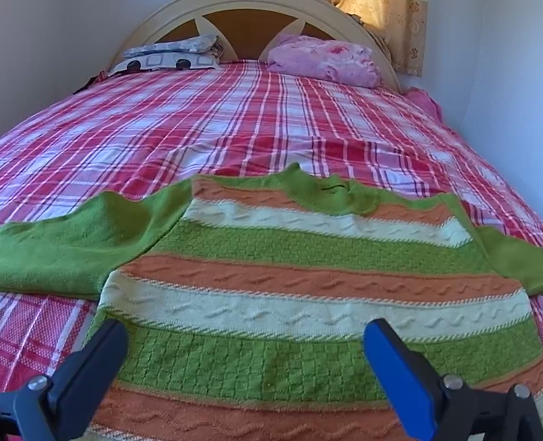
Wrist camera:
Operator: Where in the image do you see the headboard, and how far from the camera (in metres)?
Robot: (253,8), 1.370 m
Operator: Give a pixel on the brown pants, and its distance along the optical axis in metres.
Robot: not found
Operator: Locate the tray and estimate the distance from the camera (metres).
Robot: not found
